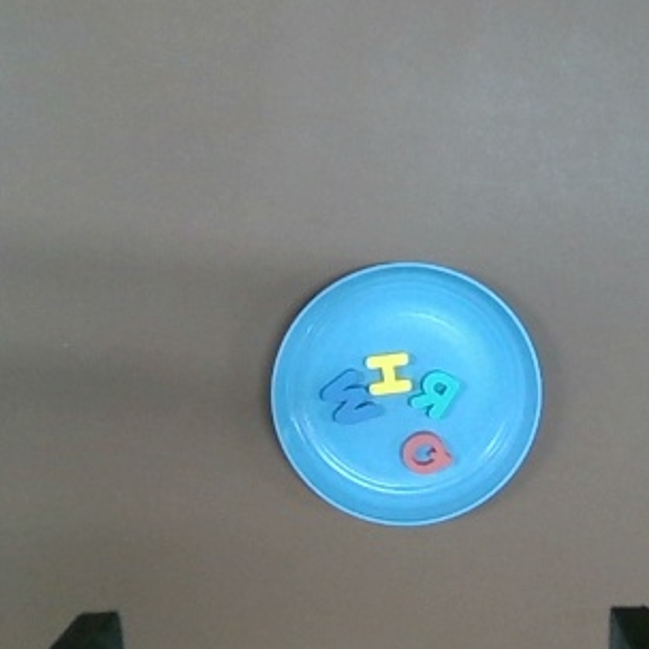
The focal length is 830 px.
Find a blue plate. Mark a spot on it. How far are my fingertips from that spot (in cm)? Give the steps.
Where the fingertips would meet: pixel (368, 620), depth ≈ 16.4 cm
Blue plate: pixel (323, 447), depth ≈ 62.2 cm
Ahead = object depth − fingertip depth = 62.2 − 16.4 = 45.8 cm
Right of the fingertips ≈ -6.4 cm
Down from the fingertips ≈ 3.6 cm
Distance = √(ahead² + right² + down²) = √(45.8² + (-6.4)² + 3.6²) = 46.4 cm
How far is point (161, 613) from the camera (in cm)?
64.9
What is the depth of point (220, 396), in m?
0.623
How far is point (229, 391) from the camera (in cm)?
62.2
